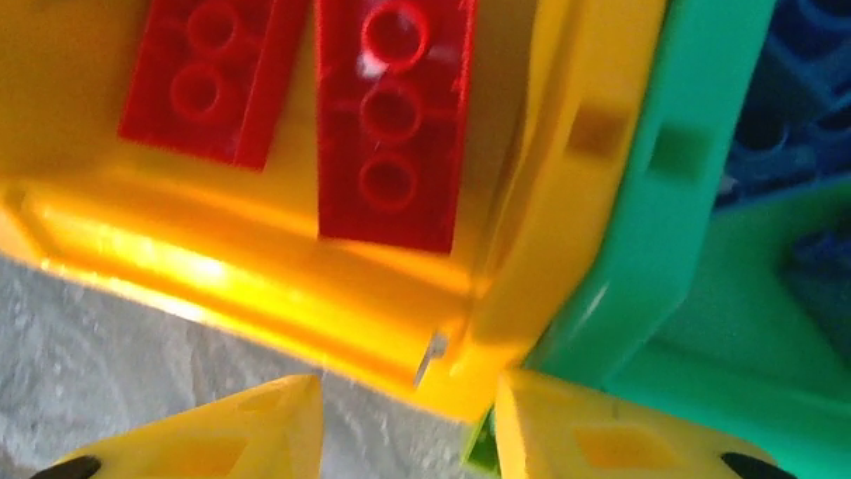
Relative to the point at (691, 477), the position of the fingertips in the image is higher.
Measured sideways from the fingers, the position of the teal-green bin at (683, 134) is 3.3 centimeters to the right.
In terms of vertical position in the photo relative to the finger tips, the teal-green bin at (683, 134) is further up.
